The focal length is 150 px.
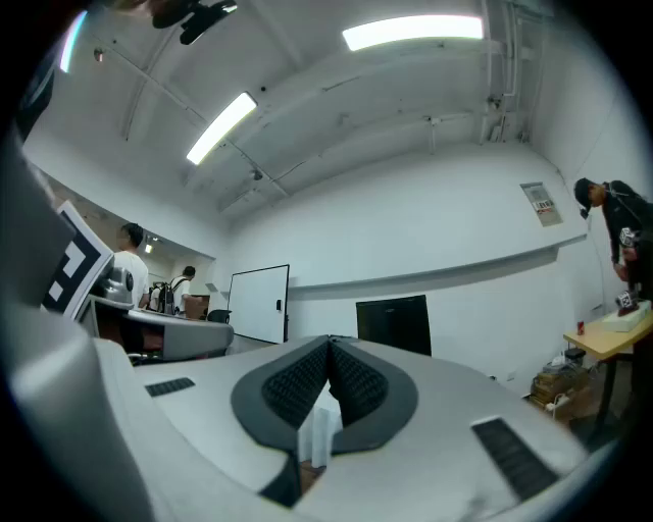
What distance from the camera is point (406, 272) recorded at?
1257 millimetres

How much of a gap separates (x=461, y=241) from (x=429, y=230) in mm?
310

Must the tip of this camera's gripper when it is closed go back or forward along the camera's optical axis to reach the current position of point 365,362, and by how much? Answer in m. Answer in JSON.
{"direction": "back", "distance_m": 0.035}

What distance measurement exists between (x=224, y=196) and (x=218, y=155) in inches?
38.51

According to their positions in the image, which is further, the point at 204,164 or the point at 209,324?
the point at 204,164

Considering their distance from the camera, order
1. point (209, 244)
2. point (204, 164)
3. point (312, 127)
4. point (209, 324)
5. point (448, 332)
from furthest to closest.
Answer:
point (209, 244) → point (204, 164) → point (312, 127) → point (448, 332) → point (209, 324)

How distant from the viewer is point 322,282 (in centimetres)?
160.5

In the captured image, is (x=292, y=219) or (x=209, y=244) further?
(x=209, y=244)

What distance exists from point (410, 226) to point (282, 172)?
1.80m

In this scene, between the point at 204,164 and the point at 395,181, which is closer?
the point at 395,181

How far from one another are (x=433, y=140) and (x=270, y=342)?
294.3 cm

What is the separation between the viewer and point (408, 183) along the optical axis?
1508mm

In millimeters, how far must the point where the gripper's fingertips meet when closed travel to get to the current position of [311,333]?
1727

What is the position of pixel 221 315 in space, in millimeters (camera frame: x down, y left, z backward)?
(498, 919, -1128)

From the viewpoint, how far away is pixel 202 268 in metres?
2.94

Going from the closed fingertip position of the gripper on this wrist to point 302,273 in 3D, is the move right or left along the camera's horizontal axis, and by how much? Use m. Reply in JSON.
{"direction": "left", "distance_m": 0.292}

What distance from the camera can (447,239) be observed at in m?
1.17

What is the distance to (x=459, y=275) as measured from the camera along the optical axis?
1.14 metres

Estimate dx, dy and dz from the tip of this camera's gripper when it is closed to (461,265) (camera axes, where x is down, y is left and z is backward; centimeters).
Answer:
(1.1, -113.2, -95.1)

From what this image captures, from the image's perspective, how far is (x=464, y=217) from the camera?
1.13 metres

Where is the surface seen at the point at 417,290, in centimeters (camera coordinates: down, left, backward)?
(29.6, -82.5, -128.6)

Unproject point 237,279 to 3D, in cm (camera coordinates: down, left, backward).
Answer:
(32.5, 135.3, -207.9)

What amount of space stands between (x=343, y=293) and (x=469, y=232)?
4.491 ft

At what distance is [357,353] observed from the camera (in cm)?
8.2

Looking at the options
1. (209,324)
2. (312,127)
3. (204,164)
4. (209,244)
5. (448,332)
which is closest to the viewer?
(209,324)

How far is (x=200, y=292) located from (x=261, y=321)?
92.33 inches

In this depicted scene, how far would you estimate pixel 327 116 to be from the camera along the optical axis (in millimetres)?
1455
